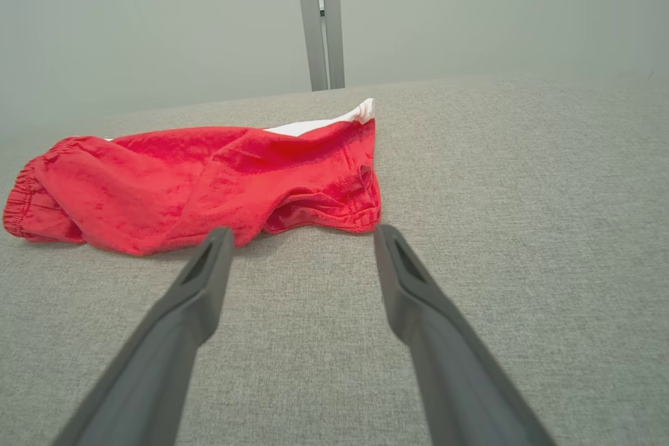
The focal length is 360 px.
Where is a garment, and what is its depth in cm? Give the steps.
Position in the image: (196, 180)
Edges: (5, 206), (374, 165)
Apparent size = √((374 − 5)² + (206 − 165)²) = 371 px
Actual size ≈ 30.4 cm
Depth = focal length × actual size ÷ apparent size = 360 × 30.4 ÷ 371 = 29.5 cm
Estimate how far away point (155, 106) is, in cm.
86.6
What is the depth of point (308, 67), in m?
0.77
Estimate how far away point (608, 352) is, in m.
0.17
